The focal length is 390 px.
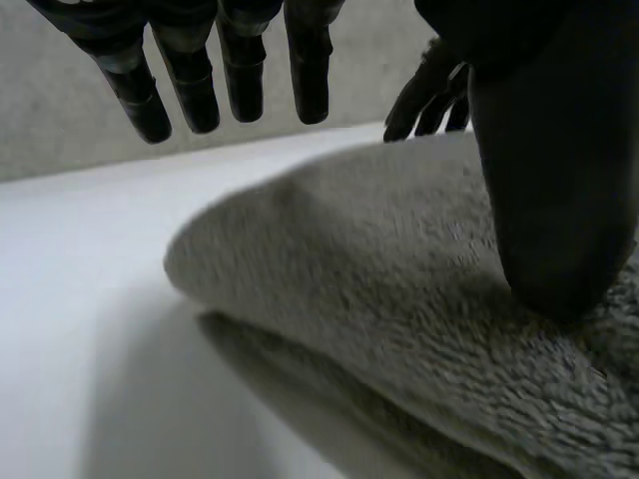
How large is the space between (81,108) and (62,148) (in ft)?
0.22

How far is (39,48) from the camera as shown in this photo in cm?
54.4

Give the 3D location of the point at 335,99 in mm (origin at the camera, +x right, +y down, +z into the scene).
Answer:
(31, -286, 779)

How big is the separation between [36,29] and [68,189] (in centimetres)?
22.7

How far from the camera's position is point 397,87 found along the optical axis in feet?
2.74

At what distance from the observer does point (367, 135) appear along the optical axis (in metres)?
0.74

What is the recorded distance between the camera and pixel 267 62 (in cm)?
69.3

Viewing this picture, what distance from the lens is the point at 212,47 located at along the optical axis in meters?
0.64

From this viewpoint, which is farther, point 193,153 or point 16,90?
point 193,153

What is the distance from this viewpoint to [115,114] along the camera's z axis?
2.008 feet

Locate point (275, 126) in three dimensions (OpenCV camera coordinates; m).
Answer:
(-0.086, -0.220, 0.739)

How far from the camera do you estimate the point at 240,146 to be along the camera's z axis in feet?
2.29

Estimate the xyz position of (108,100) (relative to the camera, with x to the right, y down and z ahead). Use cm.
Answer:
(-32.8, -22.1, 60.2)

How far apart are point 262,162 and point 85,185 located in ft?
0.81

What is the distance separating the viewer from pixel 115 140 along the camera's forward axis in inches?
24.57

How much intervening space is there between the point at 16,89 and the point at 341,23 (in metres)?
0.54

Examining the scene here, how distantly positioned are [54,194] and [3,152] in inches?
5.69

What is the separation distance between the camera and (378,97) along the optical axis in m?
0.82

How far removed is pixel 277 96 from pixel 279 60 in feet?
0.20
